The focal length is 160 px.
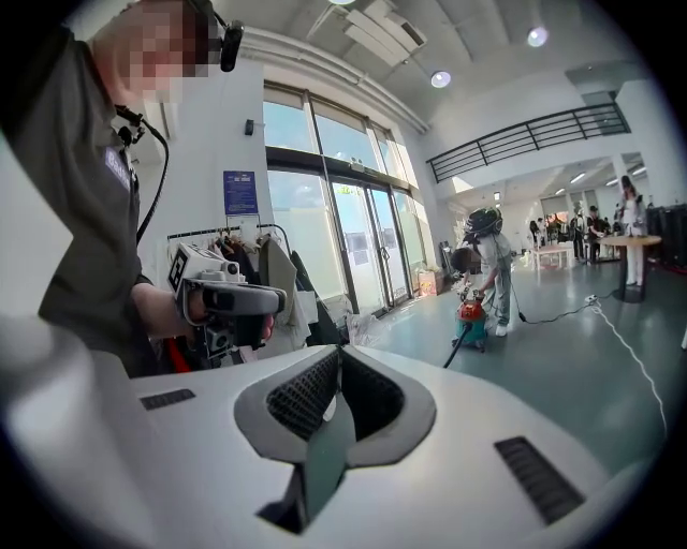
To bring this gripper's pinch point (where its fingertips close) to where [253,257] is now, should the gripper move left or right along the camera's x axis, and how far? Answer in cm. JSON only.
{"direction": "left", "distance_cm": 61.7}

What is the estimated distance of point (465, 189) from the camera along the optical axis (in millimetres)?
3537

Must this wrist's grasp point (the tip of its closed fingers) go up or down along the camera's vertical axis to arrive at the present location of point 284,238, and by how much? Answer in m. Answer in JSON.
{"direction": "up", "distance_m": 0.323}

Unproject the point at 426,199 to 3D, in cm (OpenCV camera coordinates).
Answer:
(221.8, -179.4, 370.6)

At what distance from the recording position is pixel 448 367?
1.184 m

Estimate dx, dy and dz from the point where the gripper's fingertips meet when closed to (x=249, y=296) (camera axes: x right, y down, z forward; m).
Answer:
(-0.096, -0.023, 0.062)

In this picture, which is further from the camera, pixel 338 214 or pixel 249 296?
pixel 338 214

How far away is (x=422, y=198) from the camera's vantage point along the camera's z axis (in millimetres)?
3565

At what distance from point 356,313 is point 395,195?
272.8cm

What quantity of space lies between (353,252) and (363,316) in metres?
1.012

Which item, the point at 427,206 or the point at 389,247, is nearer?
the point at 389,247

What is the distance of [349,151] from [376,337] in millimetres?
3255

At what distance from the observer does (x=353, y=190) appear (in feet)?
8.613

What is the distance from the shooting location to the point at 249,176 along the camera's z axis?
1.343 m

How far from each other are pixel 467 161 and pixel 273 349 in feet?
19.481

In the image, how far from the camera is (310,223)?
6.983 ft

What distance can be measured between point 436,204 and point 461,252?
3478 mm

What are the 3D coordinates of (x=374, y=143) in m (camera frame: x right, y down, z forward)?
(0.780, -2.936, 3.166)

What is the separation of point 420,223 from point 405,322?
2.621 meters

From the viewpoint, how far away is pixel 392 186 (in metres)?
3.267

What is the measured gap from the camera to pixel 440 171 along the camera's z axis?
3.961m

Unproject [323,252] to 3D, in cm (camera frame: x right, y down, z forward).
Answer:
(-23.2, -23.6, 222.0)

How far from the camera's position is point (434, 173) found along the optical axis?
13.495 feet

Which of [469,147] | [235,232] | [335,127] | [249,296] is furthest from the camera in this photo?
[469,147]

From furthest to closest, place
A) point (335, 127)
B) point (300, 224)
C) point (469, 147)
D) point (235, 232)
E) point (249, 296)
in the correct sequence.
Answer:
point (469, 147) → point (335, 127) → point (300, 224) → point (235, 232) → point (249, 296)

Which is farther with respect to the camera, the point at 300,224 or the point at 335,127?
the point at 335,127

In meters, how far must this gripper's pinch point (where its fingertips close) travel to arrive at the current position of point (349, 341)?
2.038
